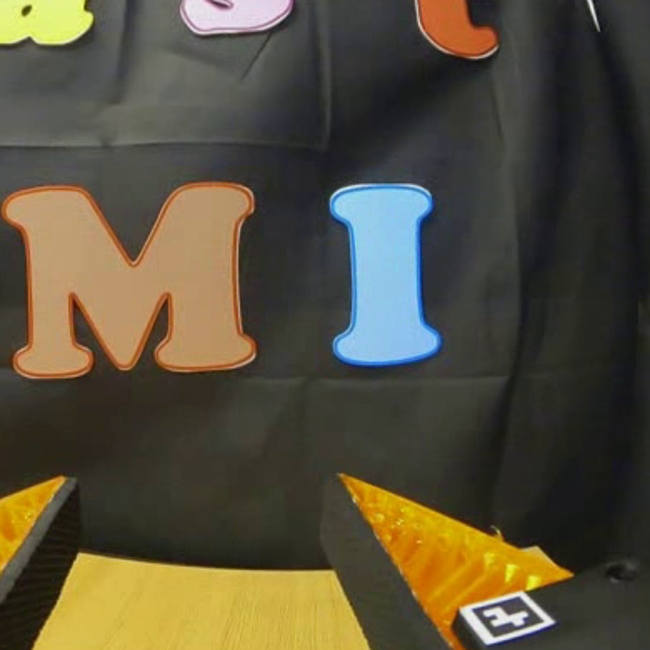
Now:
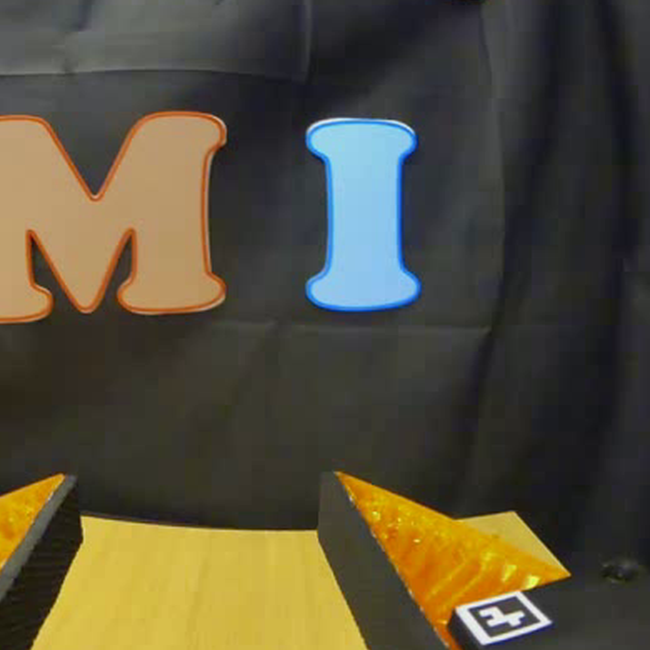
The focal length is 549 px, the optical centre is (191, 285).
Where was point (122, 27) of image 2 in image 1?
[155, 101]
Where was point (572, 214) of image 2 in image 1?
[585, 262]
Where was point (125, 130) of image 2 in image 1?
[161, 200]
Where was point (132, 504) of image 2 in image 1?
[169, 550]
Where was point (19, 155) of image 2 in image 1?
[61, 223]
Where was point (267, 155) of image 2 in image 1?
[294, 221]
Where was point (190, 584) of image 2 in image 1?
[221, 623]
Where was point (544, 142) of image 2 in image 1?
[555, 195]
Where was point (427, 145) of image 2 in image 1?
[443, 207]
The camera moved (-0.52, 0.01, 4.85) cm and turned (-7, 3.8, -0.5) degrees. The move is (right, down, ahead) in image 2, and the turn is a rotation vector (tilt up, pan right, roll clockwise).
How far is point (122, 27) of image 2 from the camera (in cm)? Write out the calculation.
Match in image 1: (155, 101)
Lens distortion: too large to triangulate
Depth by eye: about 69.9 cm
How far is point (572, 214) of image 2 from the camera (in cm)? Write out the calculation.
Match in image 1: (585, 262)
Lens distortion: too large to triangulate
Depth by eye: about 68.6 cm
